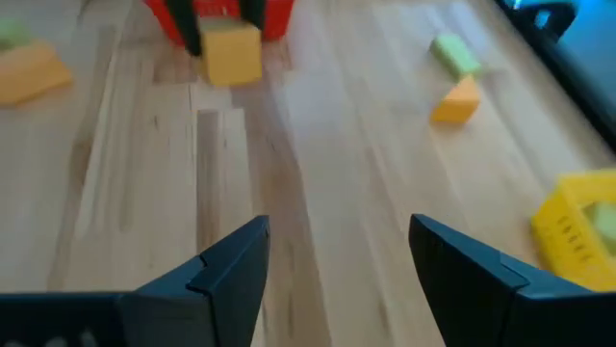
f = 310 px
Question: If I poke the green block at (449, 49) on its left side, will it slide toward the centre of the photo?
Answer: No

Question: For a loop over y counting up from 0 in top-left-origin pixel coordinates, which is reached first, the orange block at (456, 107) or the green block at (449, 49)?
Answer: The green block

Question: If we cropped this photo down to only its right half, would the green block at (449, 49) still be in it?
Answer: Yes

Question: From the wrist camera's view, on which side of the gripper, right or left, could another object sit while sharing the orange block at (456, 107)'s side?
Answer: Right

